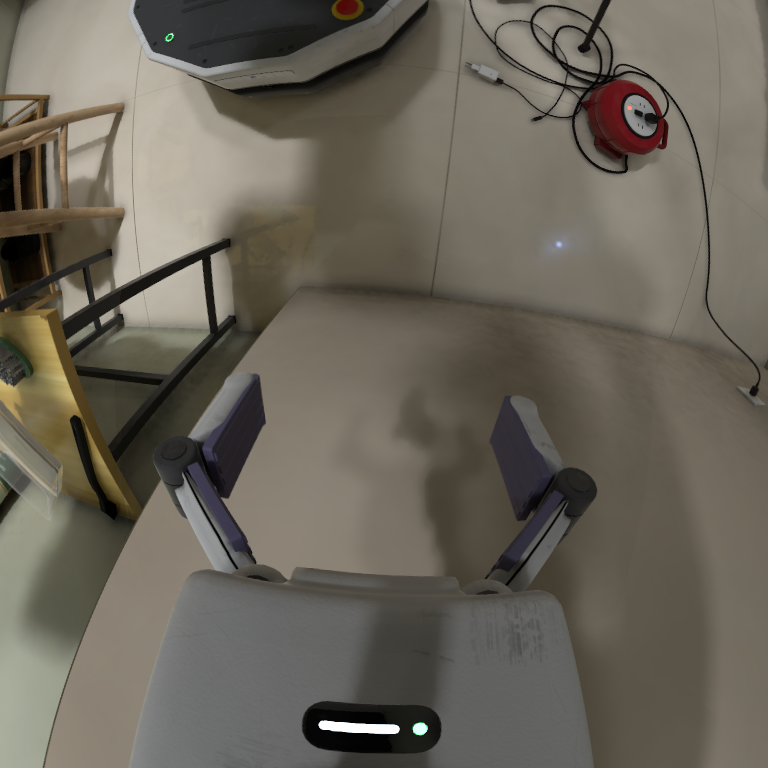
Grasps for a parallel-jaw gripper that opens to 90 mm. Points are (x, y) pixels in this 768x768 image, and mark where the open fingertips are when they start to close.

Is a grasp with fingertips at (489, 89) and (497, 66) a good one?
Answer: Yes

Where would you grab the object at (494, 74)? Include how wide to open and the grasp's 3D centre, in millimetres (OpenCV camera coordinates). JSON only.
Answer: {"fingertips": [[478, 84], [492, 64]], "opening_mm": 65, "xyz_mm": [218, -664, 498]}

